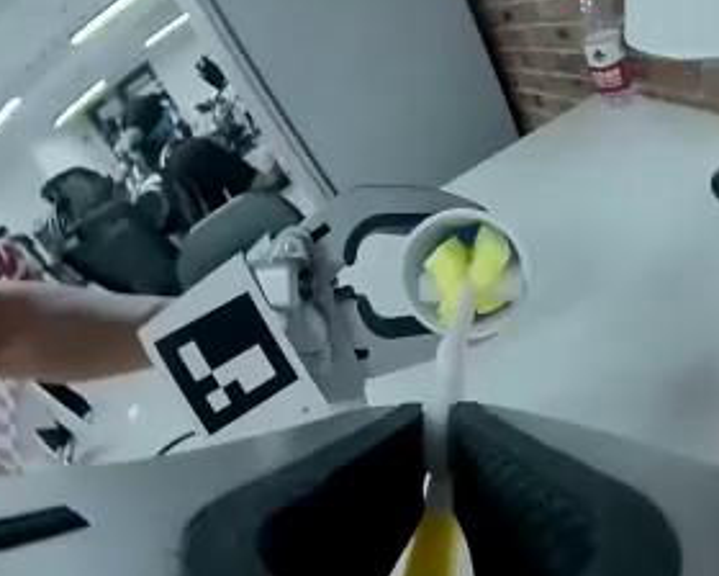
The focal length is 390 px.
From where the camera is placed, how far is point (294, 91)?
29.73 inches

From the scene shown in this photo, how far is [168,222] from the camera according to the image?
4.180 ft

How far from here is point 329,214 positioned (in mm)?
225

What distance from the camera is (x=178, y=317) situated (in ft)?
0.606

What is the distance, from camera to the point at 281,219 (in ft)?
3.697

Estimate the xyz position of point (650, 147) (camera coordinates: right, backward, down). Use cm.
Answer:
(38.9, -40.6, -17.9)

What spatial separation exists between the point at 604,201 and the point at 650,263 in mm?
121

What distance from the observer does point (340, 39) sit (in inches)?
27.90

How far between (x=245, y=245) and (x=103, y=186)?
0.486 m

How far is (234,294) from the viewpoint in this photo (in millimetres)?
193

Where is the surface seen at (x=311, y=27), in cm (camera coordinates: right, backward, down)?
(-11.6, -68.6, -51.8)

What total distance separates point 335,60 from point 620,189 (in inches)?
24.46

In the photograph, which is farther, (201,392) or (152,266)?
(152,266)

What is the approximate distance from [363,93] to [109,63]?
4526 millimetres

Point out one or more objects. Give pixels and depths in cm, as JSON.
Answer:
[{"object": "cup", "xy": [460, 268], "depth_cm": 19.8}]

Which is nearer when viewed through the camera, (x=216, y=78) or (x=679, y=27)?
(x=679, y=27)

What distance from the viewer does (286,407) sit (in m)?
0.196

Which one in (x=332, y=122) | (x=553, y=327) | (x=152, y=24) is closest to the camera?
(x=553, y=327)
